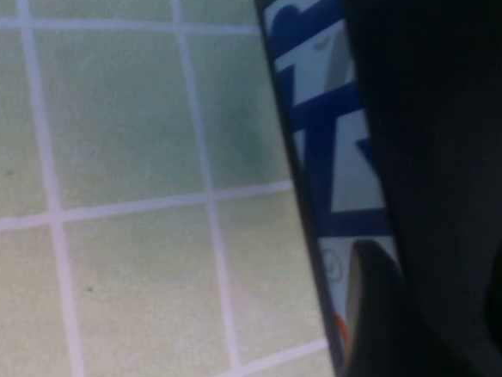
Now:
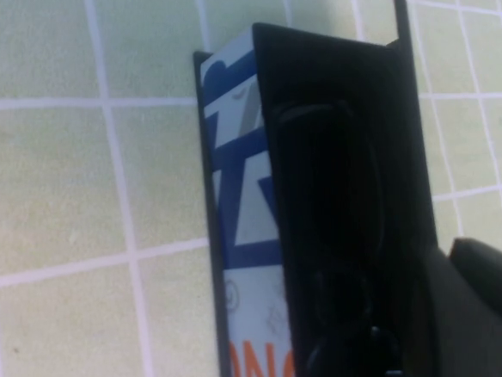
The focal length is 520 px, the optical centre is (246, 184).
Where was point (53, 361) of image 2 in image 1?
[129, 304]
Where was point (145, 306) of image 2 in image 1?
[224, 251]
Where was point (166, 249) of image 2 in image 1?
[244, 190]
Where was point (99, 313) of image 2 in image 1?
[176, 255]
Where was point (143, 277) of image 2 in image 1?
[222, 219]
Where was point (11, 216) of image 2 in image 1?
[83, 146]
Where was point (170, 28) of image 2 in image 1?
out of view
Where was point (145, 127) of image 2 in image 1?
[221, 57]
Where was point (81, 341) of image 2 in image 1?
[158, 283]
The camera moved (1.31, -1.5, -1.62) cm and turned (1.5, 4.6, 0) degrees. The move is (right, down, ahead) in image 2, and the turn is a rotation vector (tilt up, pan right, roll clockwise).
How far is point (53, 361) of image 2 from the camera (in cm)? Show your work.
In image 1: (129, 304)
Lens distortion: small
With the camera's turn undone = (129, 304) rotated by (-1.5, -4.6, 0) degrees = (83, 321)
Parallax in y = 321 − 361 = -40 px
Pixels from centre = 321 − 184 = 137 px
Depth = (focal length × move down − pixels from centre × move ahead) ÷ parallax = (520 × (-1.5) − 137 × (-1.62)) ÷ (-40) = (-780 − (-221.94)) ÷ (-40) = -558.06 ÷ (-40) = 14.0 cm
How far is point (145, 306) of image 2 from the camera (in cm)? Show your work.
In image 1: (224, 251)
Lens distortion: small
With the camera's turn undone = (224, 251) rotated by (-1.5, -4.6, 0) degrees = (182, 265)
Parallax in y = 265 − 306 = -41 px
Pixels from centre = 265 − 184 = 81 px
Depth = (focal length × move down − pixels from centre × move ahead) ÷ parallax = (520 × (-1.5) − 81 × (-1.62)) ÷ (-41) = (-780 − (-131.22)) ÷ (-41) = -648.78 ÷ (-41) = 15.8 cm
